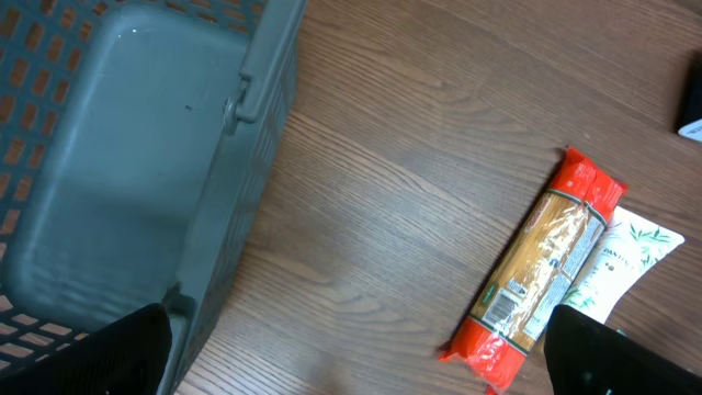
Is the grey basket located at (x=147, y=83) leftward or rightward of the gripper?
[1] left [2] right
1
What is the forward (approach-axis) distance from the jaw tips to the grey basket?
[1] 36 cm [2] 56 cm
1
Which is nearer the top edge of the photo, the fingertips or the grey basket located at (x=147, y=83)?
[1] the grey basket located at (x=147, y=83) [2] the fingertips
1
